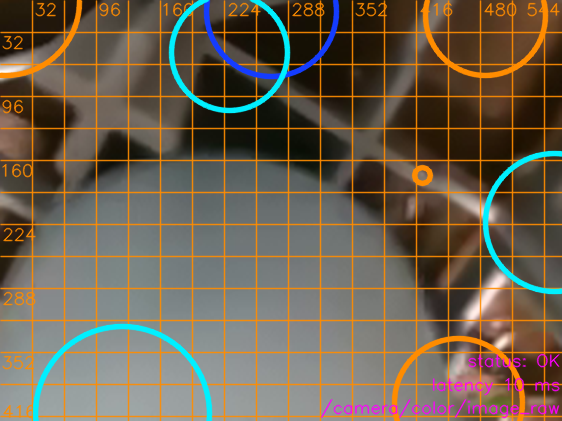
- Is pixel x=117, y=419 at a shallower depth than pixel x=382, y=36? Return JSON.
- {"result": true}
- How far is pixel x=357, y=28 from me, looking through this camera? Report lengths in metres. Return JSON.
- {"result_m": 0.154}
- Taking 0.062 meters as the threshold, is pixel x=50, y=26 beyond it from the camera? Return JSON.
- {"result": true}
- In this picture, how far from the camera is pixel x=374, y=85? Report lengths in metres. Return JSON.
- {"result_m": 0.154}
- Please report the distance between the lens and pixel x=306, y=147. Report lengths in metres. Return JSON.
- {"result_m": 0.158}
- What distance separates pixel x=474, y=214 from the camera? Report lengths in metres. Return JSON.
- {"result_m": 0.161}
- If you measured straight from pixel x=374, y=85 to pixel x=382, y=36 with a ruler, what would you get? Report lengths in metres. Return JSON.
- {"result_m": 0.008}
